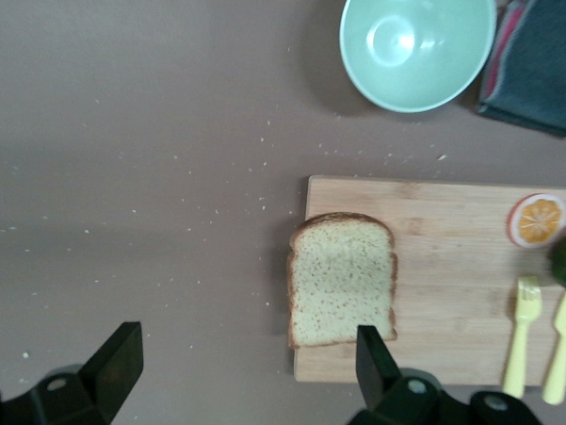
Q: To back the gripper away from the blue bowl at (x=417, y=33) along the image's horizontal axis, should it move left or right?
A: Left.
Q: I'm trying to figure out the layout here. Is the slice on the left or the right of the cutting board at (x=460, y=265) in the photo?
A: Left.
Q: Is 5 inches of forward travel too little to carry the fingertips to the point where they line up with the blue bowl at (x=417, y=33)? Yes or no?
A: Yes.
